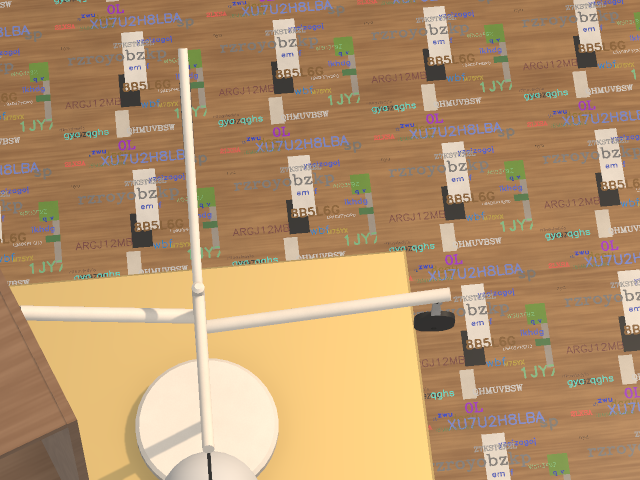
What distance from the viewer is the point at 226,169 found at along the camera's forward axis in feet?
9.687

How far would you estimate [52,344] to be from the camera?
6.432 ft

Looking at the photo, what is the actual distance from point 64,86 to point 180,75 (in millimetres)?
1324

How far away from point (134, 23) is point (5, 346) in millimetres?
1581

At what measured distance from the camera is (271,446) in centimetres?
191.8

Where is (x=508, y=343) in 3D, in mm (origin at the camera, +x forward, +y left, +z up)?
(2874, -208, -114)

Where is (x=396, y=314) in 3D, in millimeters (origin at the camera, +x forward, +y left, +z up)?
(1975, -58, -56)

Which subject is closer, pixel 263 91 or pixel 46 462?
pixel 46 462

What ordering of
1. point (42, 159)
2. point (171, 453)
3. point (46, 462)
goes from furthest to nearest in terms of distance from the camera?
point (42, 159)
point (171, 453)
point (46, 462)

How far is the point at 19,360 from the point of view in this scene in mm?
1473

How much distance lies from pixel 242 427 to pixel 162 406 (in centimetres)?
6.1

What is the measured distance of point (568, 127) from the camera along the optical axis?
2.981m

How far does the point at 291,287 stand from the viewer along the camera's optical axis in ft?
6.504

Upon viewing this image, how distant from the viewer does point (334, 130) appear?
297.5 cm

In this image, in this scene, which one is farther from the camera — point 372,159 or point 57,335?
point 372,159

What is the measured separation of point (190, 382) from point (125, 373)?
0.053m

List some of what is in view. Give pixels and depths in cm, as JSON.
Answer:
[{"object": "key", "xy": [434, 319], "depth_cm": 176.6}]

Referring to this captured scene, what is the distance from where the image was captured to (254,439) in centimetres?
191.8
